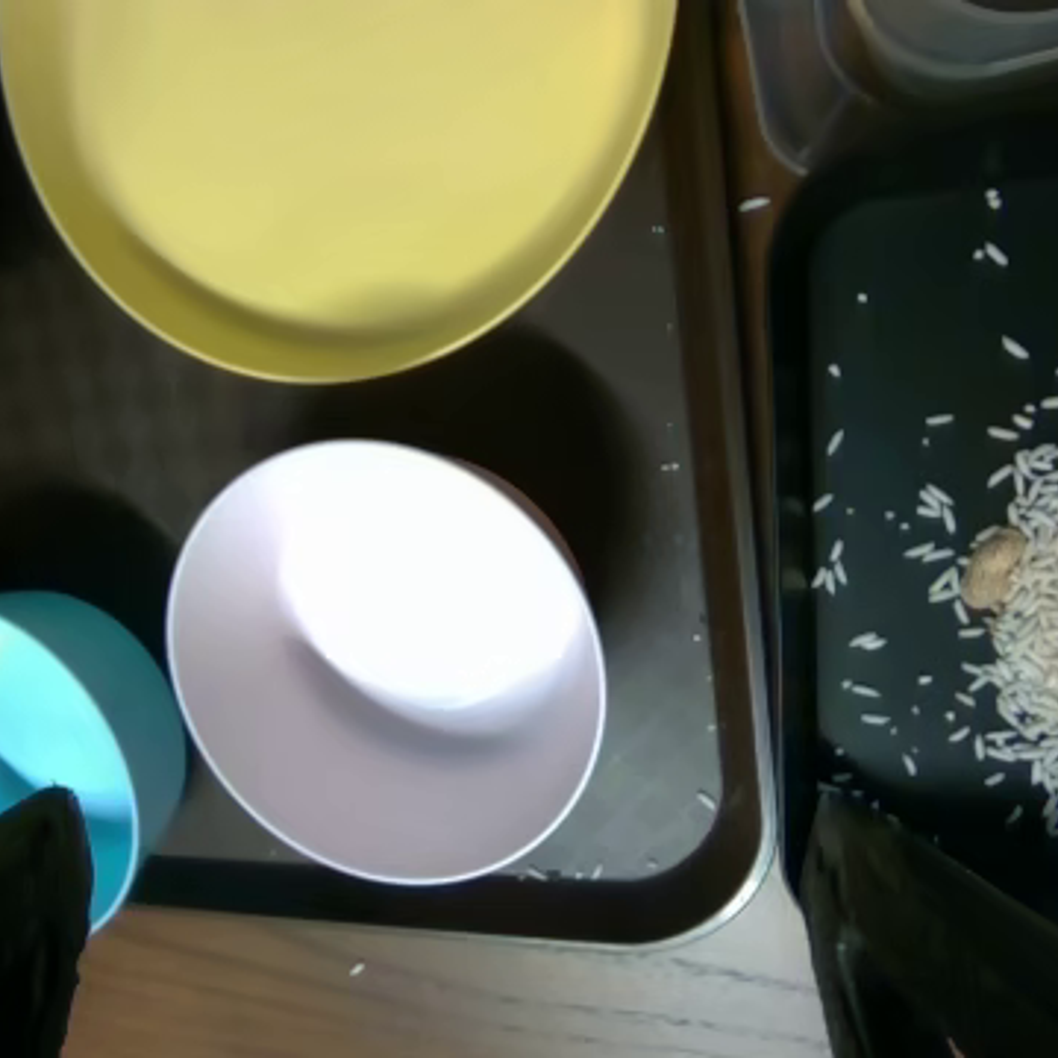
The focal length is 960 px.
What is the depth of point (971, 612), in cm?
23.7
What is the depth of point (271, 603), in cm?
28.8
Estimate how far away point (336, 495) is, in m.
0.272
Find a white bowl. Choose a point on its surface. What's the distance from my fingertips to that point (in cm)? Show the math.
Where the fingertips would meet: pixel (433, 875), depth ≈ 9.5 cm
White bowl: pixel (389, 662), depth ≈ 29.1 cm
Ahead = object depth - fingertip depth = 29.1 - 9.5 = 19.6 cm
Right of the fingertips ≈ -1.4 cm
Down from the fingertips ≈ 0.7 cm
Straight-line distance = sqrt(ahead^2 + right^2 + down^2) = sqrt(19.6^2 + (-1.4)^2 + 0.7^2) = 19.7 cm
